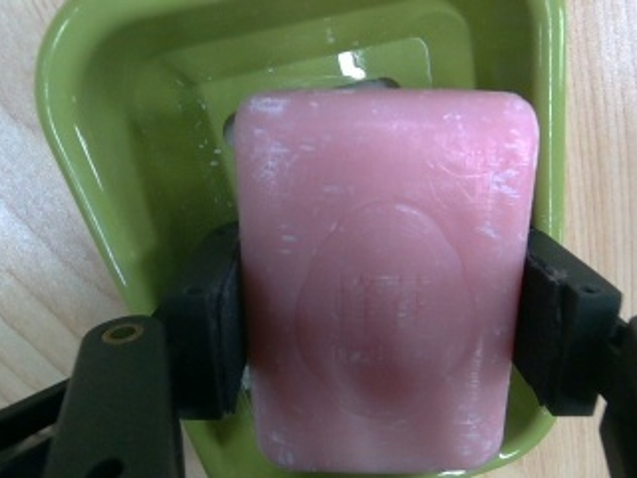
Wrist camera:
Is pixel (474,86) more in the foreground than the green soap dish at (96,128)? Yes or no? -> No.
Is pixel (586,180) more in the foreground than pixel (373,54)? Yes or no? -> No.
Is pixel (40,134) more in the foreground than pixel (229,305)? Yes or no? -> No.
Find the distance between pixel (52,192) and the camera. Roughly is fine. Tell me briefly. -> Looks like 112 millimetres.
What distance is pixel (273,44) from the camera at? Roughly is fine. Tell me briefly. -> About 94 millimetres from the camera.
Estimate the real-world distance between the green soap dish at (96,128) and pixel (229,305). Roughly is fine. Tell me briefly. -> Roughly 37 millimetres in a straight line.
